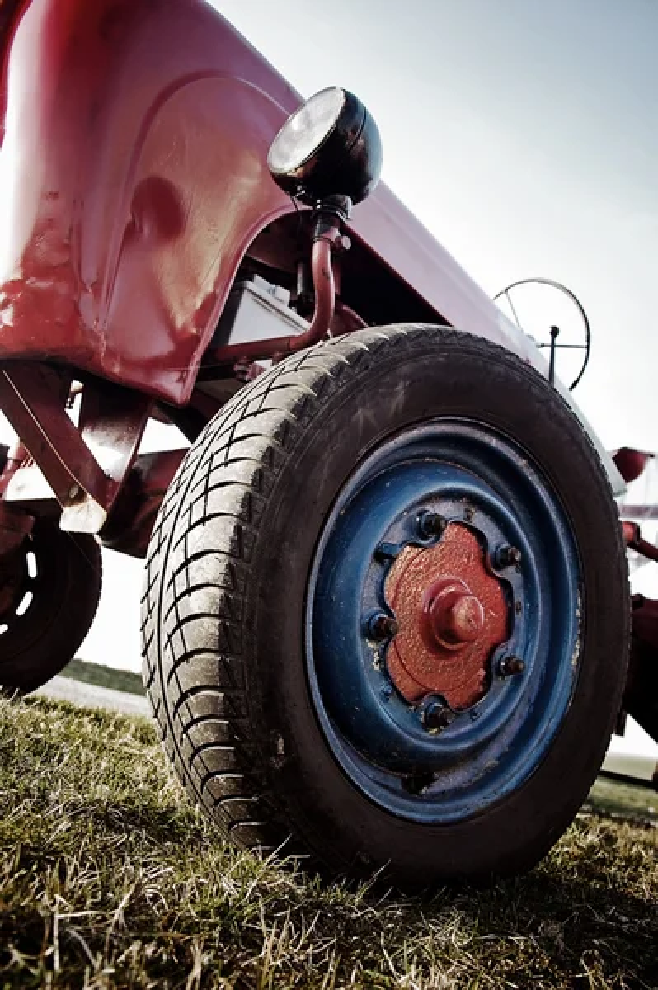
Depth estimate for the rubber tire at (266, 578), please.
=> 109 centimeters.
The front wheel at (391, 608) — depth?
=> 125 centimeters.
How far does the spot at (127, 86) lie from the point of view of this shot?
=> 136 centimeters.
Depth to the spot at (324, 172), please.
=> 132 centimeters.
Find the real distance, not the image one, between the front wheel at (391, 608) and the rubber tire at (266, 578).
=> 22 centimeters.
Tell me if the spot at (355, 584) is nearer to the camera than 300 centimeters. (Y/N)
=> Y.
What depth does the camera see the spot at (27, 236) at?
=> 133 centimeters.
